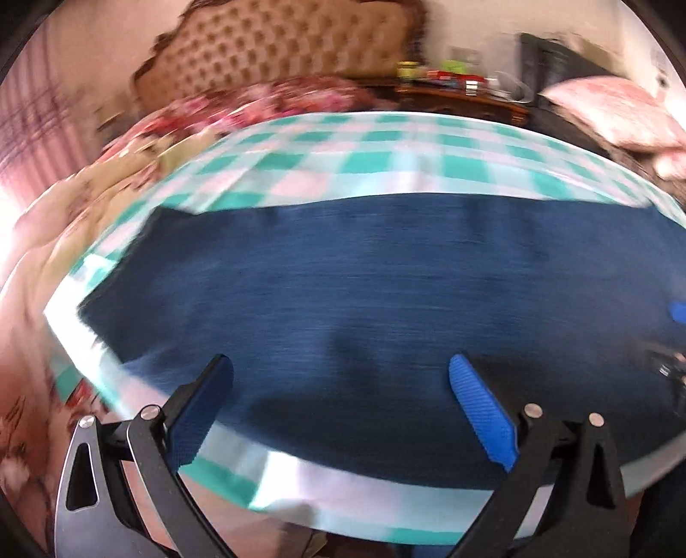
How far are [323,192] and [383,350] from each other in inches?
7.11

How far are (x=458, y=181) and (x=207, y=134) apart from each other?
0.633 meters

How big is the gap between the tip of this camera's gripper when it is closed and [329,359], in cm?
0.8

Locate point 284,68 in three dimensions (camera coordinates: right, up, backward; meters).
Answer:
(-0.336, 1.238, -1.141)

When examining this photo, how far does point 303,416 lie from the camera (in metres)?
0.111

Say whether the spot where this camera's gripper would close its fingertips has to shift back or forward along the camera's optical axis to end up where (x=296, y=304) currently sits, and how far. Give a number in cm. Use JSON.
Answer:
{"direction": "forward", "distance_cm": 2.6}

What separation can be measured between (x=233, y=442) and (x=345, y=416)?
0.061 meters

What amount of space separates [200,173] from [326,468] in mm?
415

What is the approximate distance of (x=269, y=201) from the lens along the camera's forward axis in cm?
25.5

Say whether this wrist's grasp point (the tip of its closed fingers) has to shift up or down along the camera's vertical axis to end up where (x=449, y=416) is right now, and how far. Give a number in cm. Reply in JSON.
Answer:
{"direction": "down", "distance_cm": 2.6}

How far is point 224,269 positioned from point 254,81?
5.499ft

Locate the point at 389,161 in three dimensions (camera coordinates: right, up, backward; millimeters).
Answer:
(56, 144, -291)

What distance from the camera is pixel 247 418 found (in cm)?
11.3

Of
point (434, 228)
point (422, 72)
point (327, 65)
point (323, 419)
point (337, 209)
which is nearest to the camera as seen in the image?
point (323, 419)

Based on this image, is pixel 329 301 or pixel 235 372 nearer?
pixel 235 372

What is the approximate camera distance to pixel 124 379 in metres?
0.125

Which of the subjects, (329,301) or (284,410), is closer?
(284,410)

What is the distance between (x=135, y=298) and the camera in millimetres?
163

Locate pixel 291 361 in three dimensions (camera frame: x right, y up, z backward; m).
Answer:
(-0.027, -0.041, -0.133)

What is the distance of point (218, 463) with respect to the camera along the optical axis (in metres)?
0.102

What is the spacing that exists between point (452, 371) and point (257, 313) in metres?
0.113

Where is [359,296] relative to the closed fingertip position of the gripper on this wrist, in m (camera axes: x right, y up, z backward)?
(0.010, 0.027, -0.023)

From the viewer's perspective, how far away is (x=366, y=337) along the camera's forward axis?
13.7cm

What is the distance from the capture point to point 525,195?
22.0 cm

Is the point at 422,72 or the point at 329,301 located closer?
the point at 329,301

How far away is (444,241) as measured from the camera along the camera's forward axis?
6.70 inches

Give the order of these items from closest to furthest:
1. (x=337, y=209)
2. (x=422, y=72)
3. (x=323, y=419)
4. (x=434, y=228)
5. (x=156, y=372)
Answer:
(x=323, y=419)
(x=156, y=372)
(x=434, y=228)
(x=337, y=209)
(x=422, y=72)
